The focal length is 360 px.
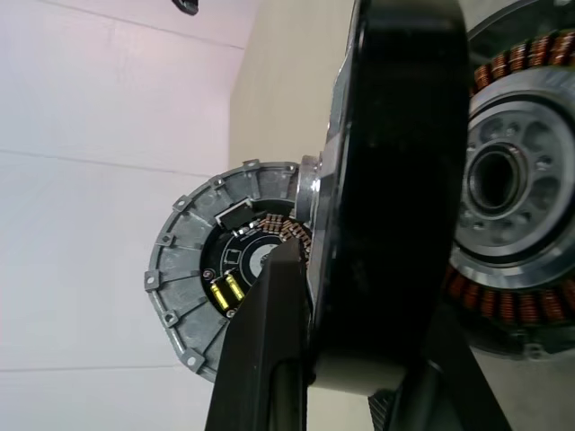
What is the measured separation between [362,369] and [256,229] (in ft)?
0.254

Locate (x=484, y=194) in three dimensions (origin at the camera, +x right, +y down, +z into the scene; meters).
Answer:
(0.061, -0.007, 0.109)

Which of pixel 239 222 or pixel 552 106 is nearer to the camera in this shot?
pixel 552 106

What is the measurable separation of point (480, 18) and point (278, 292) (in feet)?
0.472

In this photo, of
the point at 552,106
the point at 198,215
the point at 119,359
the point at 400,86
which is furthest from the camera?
the point at 119,359

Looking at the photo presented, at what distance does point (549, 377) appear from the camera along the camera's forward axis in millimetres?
103

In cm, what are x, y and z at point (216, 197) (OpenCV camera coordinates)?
(-2.7, -0.8, 13.3)

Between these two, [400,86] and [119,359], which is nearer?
[400,86]

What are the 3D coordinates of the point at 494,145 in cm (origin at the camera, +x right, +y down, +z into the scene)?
(6.2, -2.2, 10.6)

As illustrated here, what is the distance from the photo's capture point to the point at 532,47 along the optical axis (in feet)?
0.328

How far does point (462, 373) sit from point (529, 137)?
0.232 feet

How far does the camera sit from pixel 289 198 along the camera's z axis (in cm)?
13.4

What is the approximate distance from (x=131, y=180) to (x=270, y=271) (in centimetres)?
58.0

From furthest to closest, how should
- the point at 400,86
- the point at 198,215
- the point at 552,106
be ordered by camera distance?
1. the point at 198,215
2. the point at 552,106
3. the point at 400,86

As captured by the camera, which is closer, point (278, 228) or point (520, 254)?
point (520, 254)

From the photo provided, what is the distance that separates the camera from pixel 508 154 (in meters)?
0.102

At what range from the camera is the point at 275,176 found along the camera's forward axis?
137 mm

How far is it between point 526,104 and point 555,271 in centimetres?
4.7

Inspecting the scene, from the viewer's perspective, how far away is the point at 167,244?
12.2 cm

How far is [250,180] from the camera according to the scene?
13.6 cm

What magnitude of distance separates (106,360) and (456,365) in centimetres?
57.8

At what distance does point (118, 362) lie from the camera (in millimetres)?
525

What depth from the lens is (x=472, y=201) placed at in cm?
11.2
